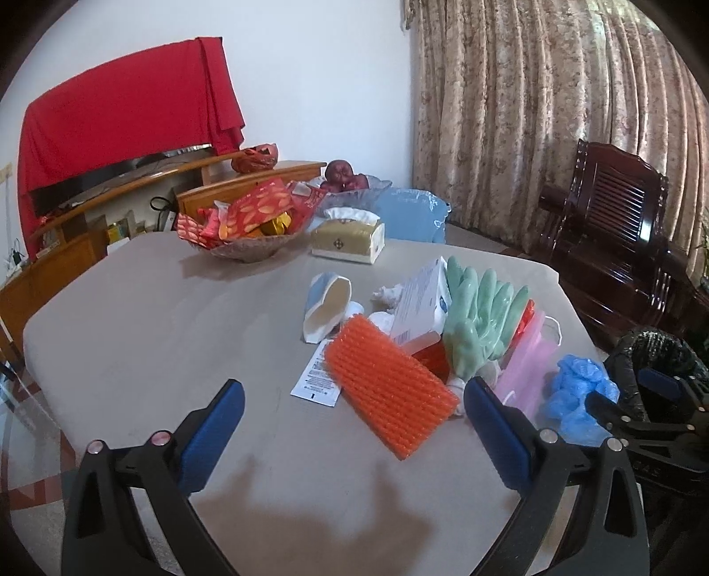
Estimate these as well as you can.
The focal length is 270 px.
Between the point at column 576, row 237 and the point at column 492, row 181, the one that comes first in depth is the point at column 576, row 237.
When the point at column 220, row 310 and the point at column 523, row 226 are compared by distance to the camera, the closer is the point at column 220, row 310.
Depth-wise, of the point at column 488, row 484 and the point at column 299, row 359, the nearer is the point at column 488, row 484.
The z-distance from the camera to the point at column 446, row 521 is 144mm.
